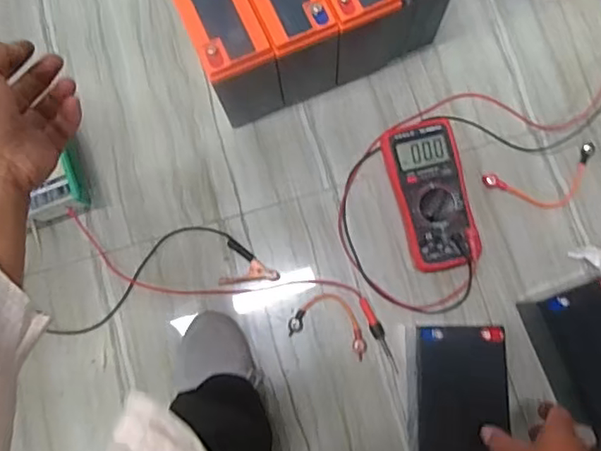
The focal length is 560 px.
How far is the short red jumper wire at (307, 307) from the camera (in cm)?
74.7
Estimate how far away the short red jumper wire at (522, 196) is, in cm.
78.2
